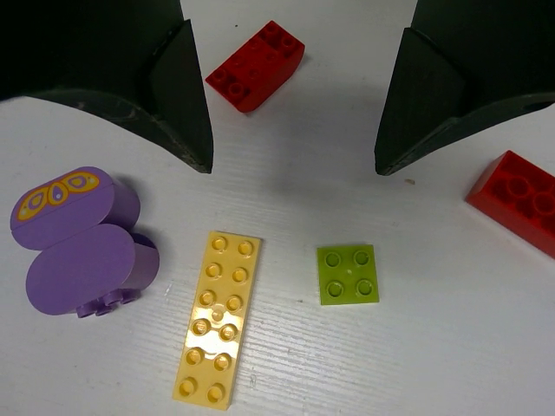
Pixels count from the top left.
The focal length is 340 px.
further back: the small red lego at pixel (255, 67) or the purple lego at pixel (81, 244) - the small red lego
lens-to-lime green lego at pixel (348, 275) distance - 19 cm
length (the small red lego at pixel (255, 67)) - 6 cm
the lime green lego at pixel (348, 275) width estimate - 3 cm
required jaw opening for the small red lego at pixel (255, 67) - 4 cm
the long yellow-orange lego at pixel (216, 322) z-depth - 19 cm
